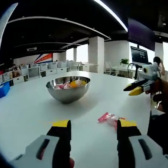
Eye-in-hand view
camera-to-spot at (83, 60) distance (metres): 5.55
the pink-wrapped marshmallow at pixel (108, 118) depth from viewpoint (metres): 0.19
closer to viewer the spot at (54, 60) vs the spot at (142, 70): spot at (142, 70)
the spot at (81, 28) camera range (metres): 3.07
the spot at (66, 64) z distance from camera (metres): 2.69
